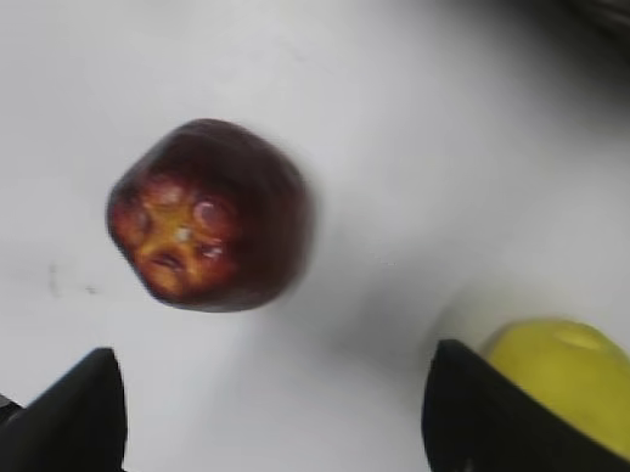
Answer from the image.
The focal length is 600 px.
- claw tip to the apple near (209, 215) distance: 3.2 inches.
